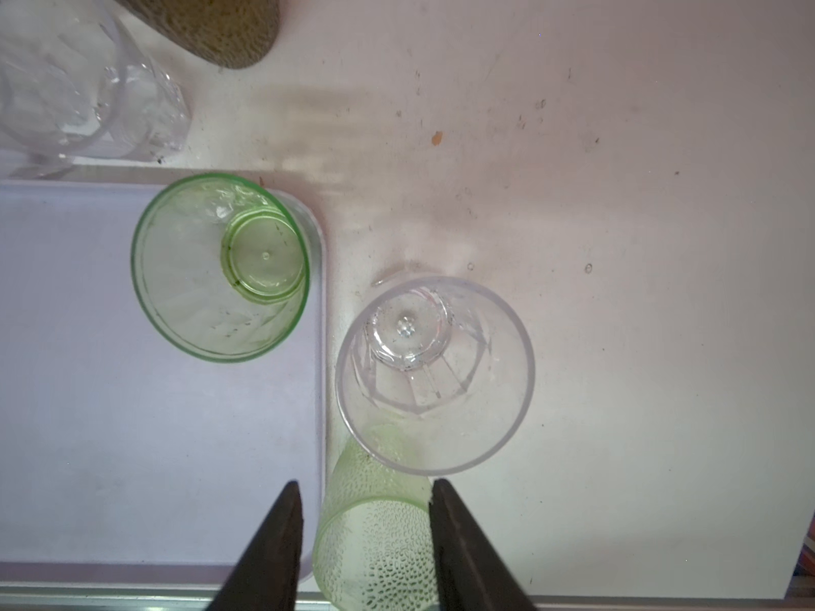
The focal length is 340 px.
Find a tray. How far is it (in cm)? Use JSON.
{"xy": [93, 456], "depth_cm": 24.7}
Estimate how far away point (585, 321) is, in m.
0.23
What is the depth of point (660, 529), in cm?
26.7
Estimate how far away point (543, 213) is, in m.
0.22
